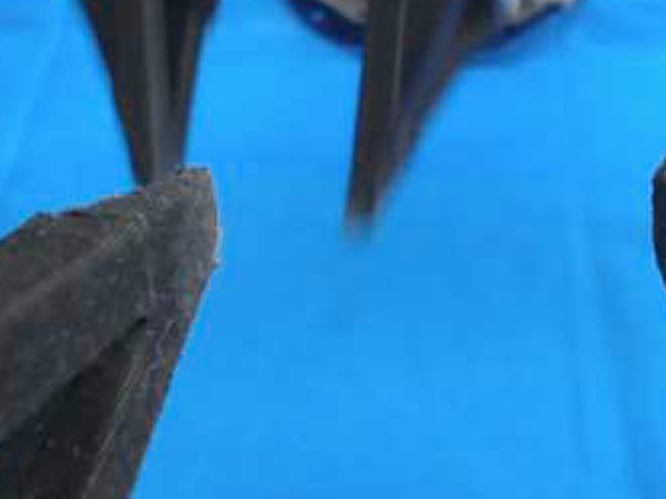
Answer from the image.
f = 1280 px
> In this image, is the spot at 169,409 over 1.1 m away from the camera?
Nope
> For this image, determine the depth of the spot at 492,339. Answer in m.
The spot at 492,339 sits about 0.505 m away.
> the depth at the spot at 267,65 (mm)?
It's 653 mm away.
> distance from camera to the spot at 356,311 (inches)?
20.5 in, roughly.
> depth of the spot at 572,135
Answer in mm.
Its depth is about 602 mm.
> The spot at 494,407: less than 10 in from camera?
Nope
